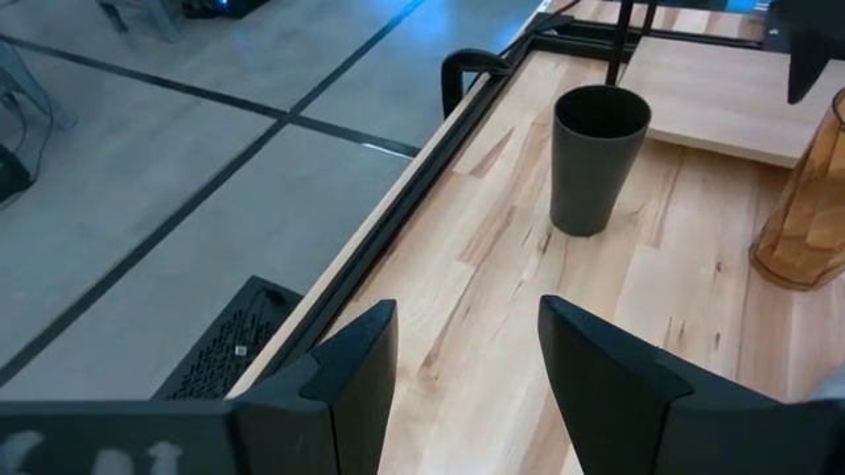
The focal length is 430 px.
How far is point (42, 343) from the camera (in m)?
1.483
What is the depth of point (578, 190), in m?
0.385
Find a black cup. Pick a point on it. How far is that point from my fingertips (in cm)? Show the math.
Where the fingertips would meet: at (466, 317), depth ~ 11.0 cm
Black cup: at (602, 114), depth ~ 39.1 cm
Forward = object depth - fingertip depth = 39.1 - 11.0 = 28.1 cm
Right of the fingertips ~ 15.2 cm
Down from the fingertips ~ -13.7 cm
Distance = sqrt(forward**2 + right**2 + down**2) = sqrt(28.1**2 + 15.2**2 + (-13.7)**2) = 34.8 cm
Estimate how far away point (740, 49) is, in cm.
53.5
